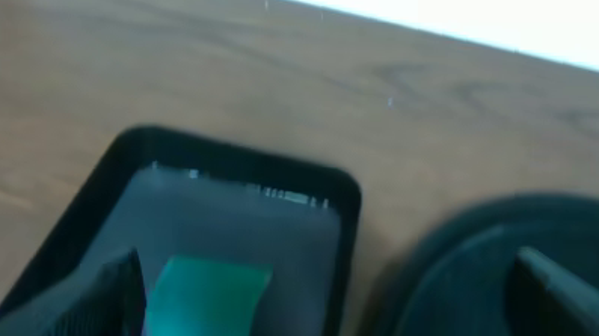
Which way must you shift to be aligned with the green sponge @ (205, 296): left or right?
left

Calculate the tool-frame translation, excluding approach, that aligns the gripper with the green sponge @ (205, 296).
left by 71 mm, down by 163 mm

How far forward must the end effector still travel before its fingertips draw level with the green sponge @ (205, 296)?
142 mm

